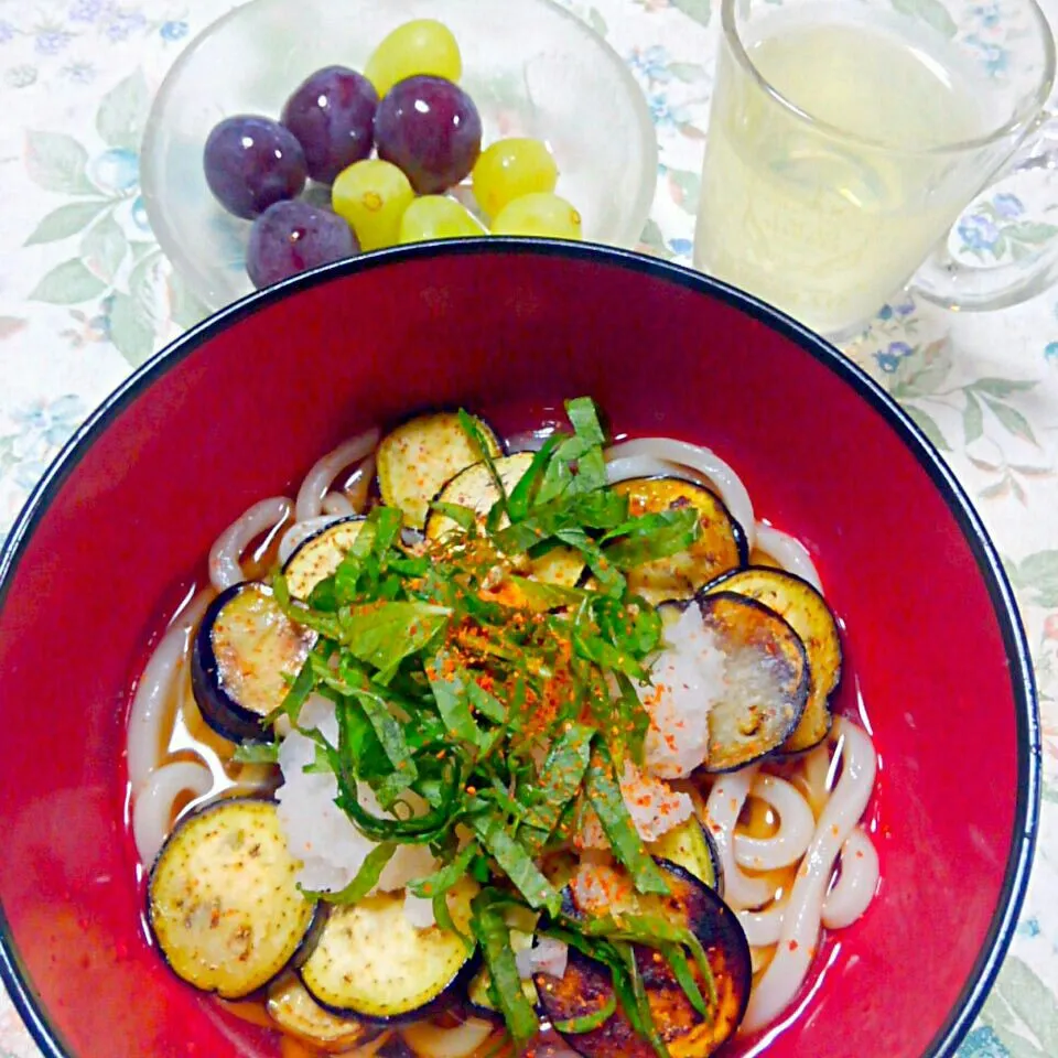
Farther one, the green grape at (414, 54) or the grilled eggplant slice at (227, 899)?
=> the green grape
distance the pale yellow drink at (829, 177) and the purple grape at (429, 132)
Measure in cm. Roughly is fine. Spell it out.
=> ten centimetres
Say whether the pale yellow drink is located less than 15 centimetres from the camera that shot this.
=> no
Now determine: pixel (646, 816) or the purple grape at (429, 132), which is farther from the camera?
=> the purple grape at (429, 132)
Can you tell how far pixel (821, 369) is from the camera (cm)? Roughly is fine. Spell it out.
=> thirty-three centimetres
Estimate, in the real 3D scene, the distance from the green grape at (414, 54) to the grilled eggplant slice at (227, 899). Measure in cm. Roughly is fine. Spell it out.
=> twenty-one centimetres
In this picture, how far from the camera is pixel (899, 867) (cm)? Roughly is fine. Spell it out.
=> thirty-three centimetres
